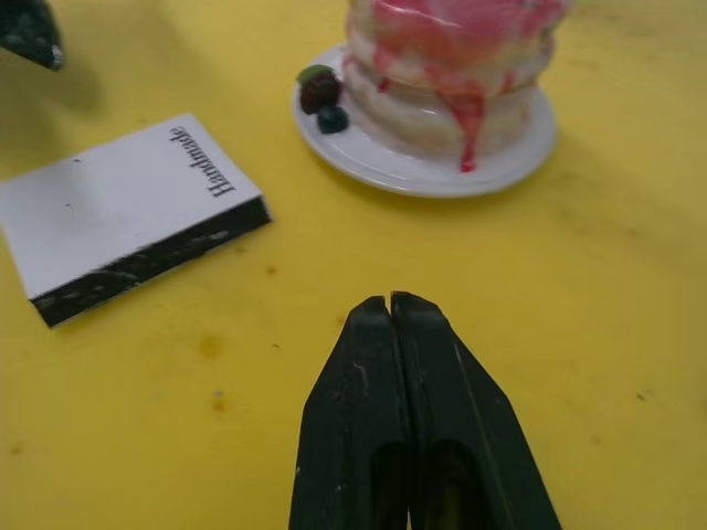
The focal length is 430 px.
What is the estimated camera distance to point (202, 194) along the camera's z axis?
0.16 meters

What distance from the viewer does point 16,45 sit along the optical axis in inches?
7.41

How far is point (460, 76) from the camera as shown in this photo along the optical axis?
150mm

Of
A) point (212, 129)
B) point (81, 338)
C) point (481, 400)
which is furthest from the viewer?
point (212, 129)

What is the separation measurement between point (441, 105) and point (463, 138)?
0.02 m

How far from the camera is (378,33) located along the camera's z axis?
0.15m

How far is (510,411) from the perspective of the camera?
2.61 inches

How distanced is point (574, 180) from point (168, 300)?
179 mm

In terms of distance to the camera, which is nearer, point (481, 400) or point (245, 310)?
point (481, 400)

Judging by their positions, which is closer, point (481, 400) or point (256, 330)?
point (481, 400)

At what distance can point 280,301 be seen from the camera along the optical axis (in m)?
0.15

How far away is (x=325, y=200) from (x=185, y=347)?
0.08 m

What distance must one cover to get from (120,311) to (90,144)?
9.3 cm

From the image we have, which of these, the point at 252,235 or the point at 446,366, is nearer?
the point at 446,366

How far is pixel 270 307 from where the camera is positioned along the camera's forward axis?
0.494ft

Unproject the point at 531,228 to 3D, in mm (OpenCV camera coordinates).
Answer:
(74, -14, 176)

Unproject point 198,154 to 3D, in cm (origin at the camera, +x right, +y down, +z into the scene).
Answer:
(-6.4, -4.4, 17.5)

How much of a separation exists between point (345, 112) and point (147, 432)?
14.1 centimetres

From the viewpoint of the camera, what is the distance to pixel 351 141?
0.18 meters

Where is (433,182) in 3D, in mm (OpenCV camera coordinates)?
(32, -31, 172)

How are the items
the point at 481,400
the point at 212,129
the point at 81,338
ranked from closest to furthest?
the point at 481,400, the point at 81,338, the point at 212,129

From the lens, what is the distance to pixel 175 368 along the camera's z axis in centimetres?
13.7

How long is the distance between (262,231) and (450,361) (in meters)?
0.12
